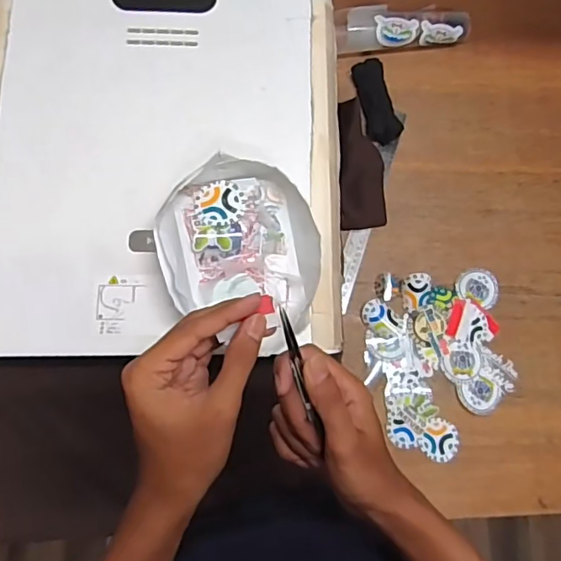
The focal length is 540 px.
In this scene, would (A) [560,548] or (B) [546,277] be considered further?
(A) [560,548]

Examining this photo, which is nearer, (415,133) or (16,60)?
(16,60)

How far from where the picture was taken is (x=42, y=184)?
58.3 cm

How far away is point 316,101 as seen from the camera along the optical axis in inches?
24.21

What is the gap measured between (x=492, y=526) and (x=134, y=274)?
4.161 feet

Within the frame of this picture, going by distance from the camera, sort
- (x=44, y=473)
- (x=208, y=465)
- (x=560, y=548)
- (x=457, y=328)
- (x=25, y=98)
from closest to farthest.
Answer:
(x=208, y=465) → (x=25, y=98) → (x=44, y=473) → (x=457, y=328) → (x=560, y=548)

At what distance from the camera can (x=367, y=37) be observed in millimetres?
781

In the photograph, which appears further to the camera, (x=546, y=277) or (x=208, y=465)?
(x=546, y=277)

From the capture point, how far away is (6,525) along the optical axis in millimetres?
641

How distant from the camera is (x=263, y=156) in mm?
611

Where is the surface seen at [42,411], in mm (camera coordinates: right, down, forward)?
(-283, 154, 655)

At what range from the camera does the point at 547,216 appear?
31.13 inches

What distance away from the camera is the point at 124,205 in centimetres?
58.9

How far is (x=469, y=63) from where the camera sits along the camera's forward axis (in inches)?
32.61

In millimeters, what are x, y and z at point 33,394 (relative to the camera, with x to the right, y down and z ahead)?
(-292, 133, 650)

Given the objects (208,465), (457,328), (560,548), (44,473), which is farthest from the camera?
(560,548)

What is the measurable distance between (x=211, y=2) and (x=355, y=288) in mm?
413

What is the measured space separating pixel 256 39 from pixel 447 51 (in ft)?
1.19

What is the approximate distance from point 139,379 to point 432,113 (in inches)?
25.58

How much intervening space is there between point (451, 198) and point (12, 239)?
583 millimetres

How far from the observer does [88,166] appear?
1.942 ft

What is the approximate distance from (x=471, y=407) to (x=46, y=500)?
54.5cm

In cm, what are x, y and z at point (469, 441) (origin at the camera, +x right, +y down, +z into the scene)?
(25.6, 21.5, 73.9)
